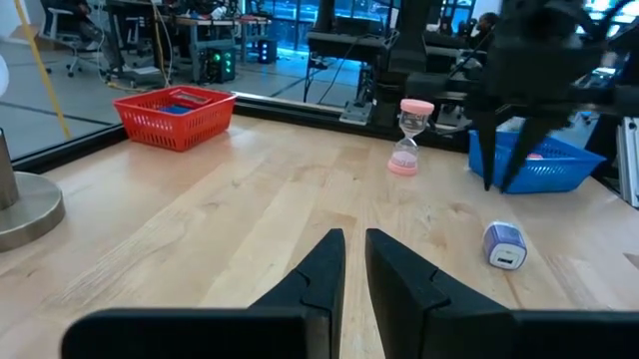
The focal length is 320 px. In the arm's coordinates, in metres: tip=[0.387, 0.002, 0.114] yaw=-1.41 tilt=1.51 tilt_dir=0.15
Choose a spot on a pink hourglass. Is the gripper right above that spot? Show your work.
Pink hourglass: pixel (409, 137)
Where the gripper would land: below the image
Offset right in the image ≈ 0.118 m
Offset up in the image ≈ 0.353 m
Image right, in the arm's axes = (cos(yaw), sin(yaw)) = (cos(-1.41), sin(-1.41)) = (0.160, -0.987)
Image up, in the arm's axes = (-sin(yaw), cos(yaw)) = (0.987, 0.160)
Move = offset right × image right + offset up × image up = 0.118 × (0.160, -0.987) + 0.353 × (0.987, 0.160) = (0.367, -0.060) m
New position = tip + move = (0.387, 0.002) + (0.367, -0.060) = (0.754, -0.058) m
Length of the move = √(0.367² + (-0.060)²) = 0.372 m
Lined up (within 0.02 m)? 0.372 ≥ 0.02, so no
